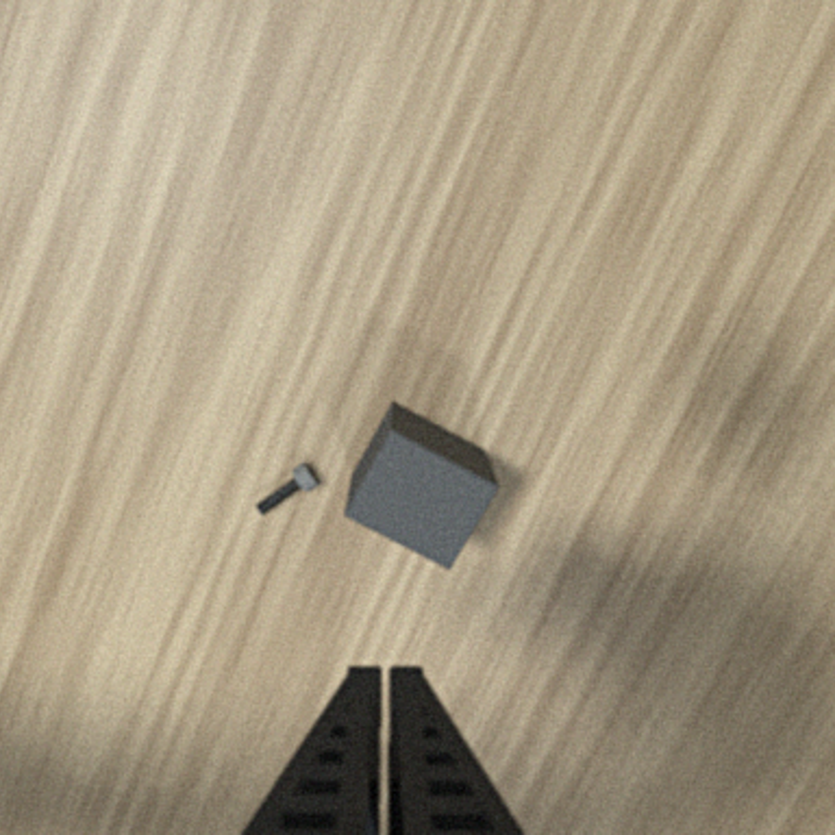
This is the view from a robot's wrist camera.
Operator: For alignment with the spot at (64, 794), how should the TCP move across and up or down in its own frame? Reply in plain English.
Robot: Needs 0.144m to the left and 0.163m down to point at the spot at (64, 794).
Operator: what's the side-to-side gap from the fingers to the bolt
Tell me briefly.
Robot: Approximately 0.039m to the left.
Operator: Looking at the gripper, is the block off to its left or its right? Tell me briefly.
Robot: Right for the block.
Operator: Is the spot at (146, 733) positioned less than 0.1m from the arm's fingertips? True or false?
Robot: false
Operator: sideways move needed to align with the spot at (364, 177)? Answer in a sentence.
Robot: My estimate is 0.009m to the left.
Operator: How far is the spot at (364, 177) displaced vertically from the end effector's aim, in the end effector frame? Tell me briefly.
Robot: About 0.101m up.
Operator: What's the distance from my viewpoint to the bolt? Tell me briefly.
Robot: About 0.337m.
